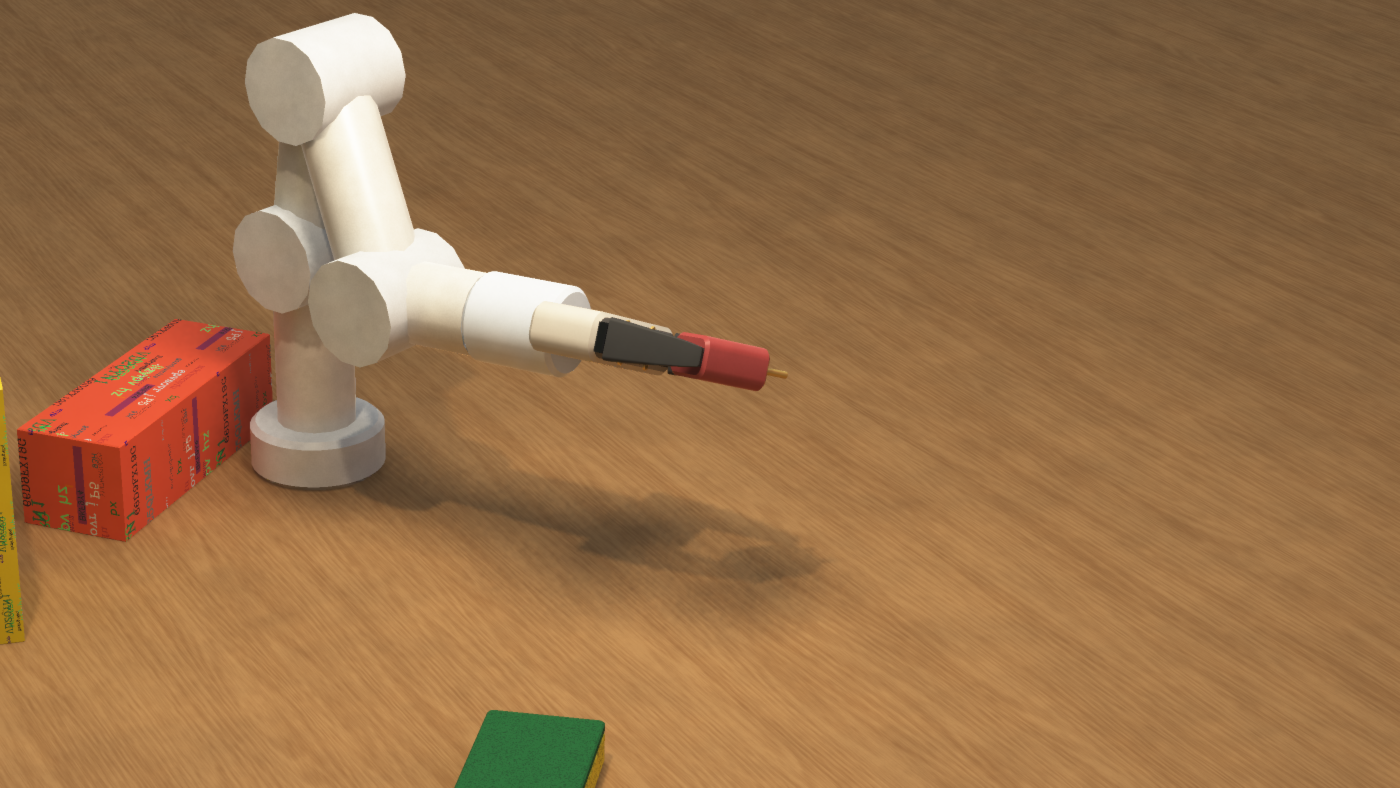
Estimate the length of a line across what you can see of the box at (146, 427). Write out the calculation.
Physical size ≈ 10.0 cm
Endpoints: (105, 367), (189, 489)
Size in the image = √((189 − 105)² + (489 − 367)²) = 148 px
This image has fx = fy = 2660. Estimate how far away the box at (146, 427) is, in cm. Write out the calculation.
Distance from the camera = focal length × physical size ÷ size in the image = 2660 × 10.0 ÷ 148 = 179.7 cm
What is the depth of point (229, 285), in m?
2.110
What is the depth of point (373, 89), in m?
1.679
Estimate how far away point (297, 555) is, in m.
1.686
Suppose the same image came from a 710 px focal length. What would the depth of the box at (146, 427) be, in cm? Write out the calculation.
Distance from the camera = focal length × physical size ÷ size in the image = 710 × 10.0 ÷ 148 = 48.0 cm
